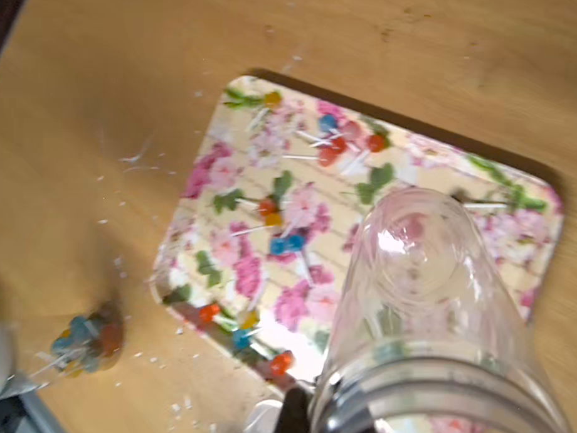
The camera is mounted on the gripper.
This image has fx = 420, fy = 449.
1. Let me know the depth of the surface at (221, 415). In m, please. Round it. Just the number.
0.38
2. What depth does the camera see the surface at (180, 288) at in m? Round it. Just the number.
0.41
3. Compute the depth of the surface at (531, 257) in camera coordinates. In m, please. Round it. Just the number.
0.27
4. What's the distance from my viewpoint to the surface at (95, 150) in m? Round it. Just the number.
0.48
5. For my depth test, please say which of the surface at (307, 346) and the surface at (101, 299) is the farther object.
surface at (101, 299)
